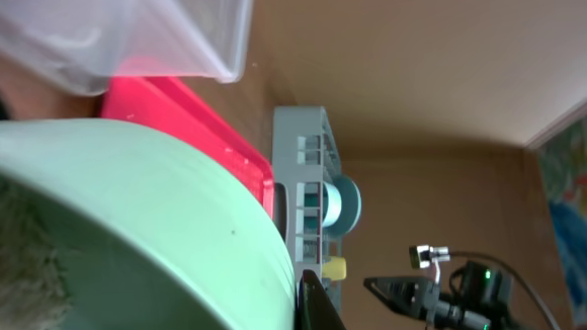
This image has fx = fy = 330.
Question: please estimate depth for pixel (494,75)
[1] 758 mm
[2] 5038 mm
[3] 1425 mm
[4] 2679 mm
Answer: [1]

Question: ok so pixel (245,85) and pixel (220,276), which one is further away from the camera in this shot
[1] pixel (220,276)
[2] pixel (245,85)
Answer: [2]

Question: How far is pixel (270,9) from me, looking through this camera?
[1] 982 mm
[2] 1589 mm
[3] 606 mm
[4] 374 mm
Answer: [3]

Question: Of pixel (99,90) and pixel (251,67), which one is farther from the camera?
[1] pixel (99,90)
[2] pixel (251,67)
Answer: [2]

Question: What distance is pixel (355,10) from the camera at?
[1] 2480 mm
[2] 1221 mm
[3] 601 mm
[4] 296 mm
Answer: [3]

Question: How far is pixel (251,67) located from pixel (494,75)?
[1] 583 mm
[2] 844 mm
[3] 403 mm
Answer: [1]

